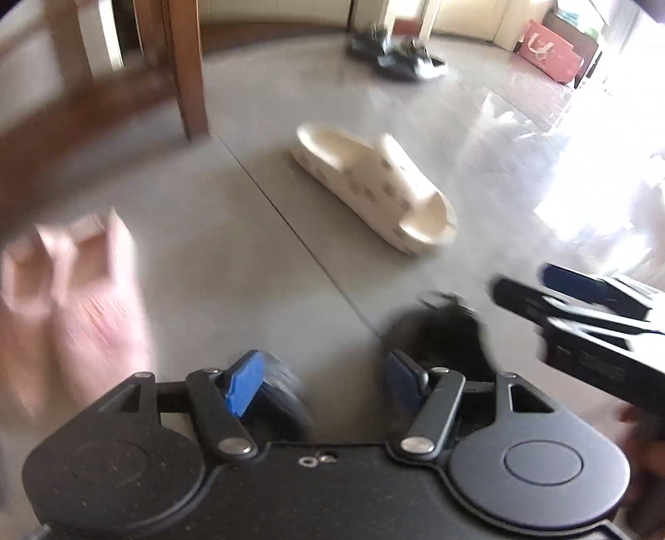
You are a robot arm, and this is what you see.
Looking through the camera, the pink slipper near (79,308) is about 22 cm away.
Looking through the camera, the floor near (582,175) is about 57 cm away.
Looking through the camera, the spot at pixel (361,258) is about 36 cm away.
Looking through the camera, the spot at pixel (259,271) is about 34 cm away.
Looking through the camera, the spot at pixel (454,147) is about 50 cm away.
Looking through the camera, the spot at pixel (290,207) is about 39 cm away.
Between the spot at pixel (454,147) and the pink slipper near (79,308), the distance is 61 cm.
